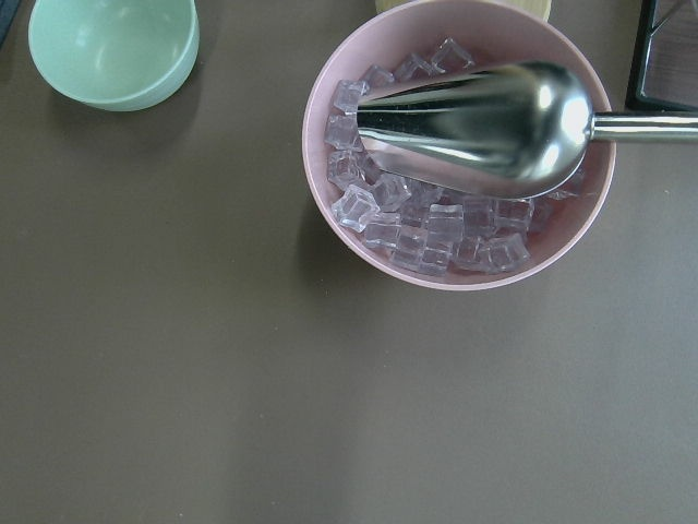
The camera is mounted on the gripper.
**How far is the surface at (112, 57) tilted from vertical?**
78 degrees

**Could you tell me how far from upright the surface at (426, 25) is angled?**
15 degrees

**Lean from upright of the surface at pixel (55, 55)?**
21 degrees

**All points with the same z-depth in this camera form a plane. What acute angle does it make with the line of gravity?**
80 degrees

